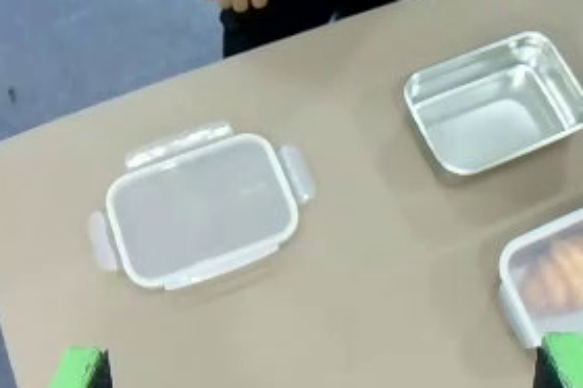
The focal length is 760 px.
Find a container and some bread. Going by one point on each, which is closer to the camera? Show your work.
Container: at (498, 103), depth ≈ 84.1 cm
Bread: at (577, 270), depth ≈ 70.6 cm
Compare the depths: 70.6 < 84.1
Closer to the camera: bread
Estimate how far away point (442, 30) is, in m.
0.878
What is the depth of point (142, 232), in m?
0.763
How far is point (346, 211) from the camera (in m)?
0.780
